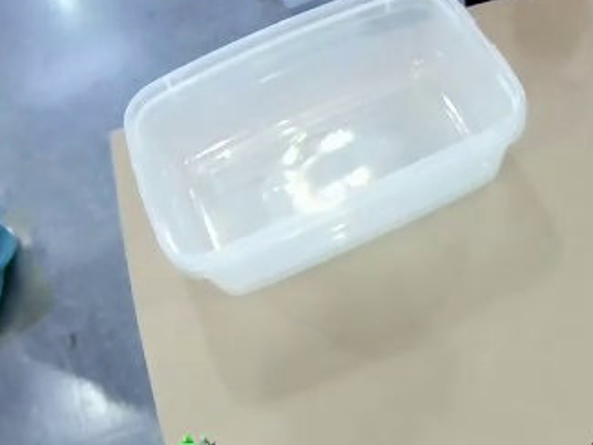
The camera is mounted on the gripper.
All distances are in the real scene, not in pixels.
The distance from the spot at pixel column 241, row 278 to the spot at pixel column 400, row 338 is 0.150 metres.
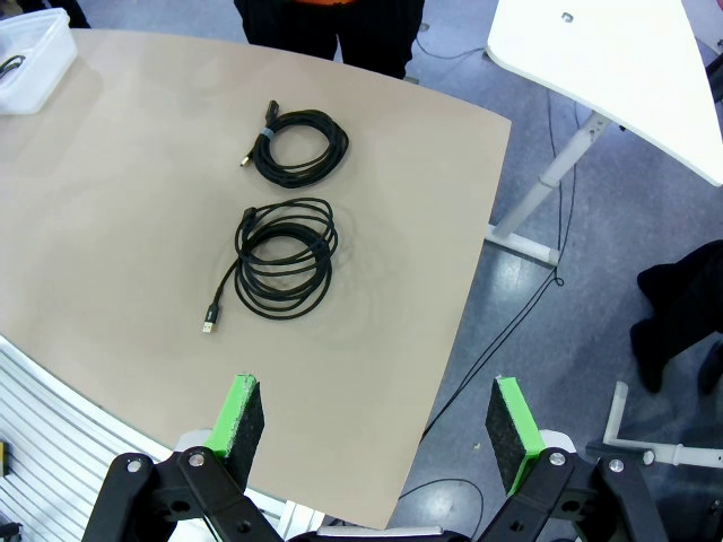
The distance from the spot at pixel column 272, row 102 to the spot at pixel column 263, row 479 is 0.504 metres.
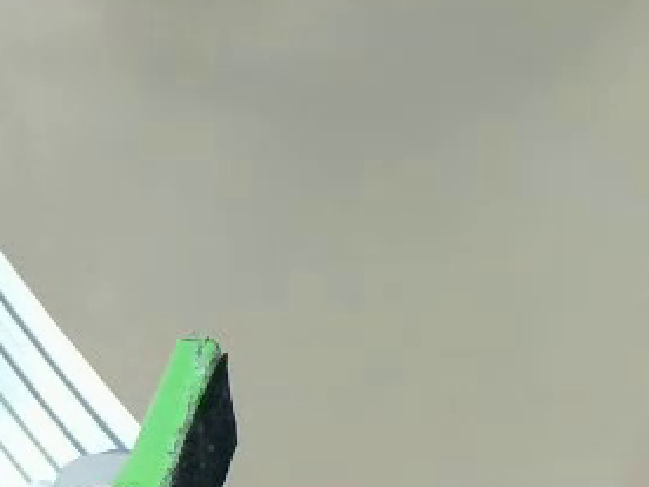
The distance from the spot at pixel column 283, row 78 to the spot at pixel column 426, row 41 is 0.095 metres.
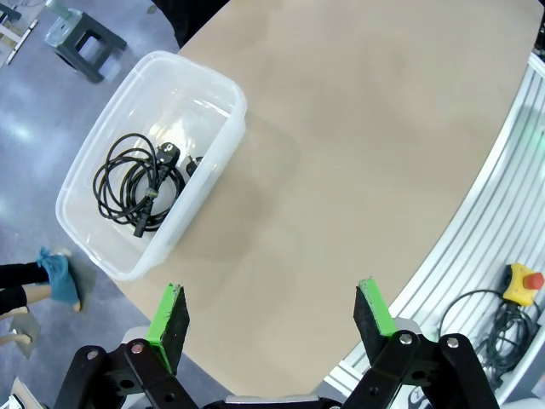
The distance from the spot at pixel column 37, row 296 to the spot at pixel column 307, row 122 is 1.589 metres.
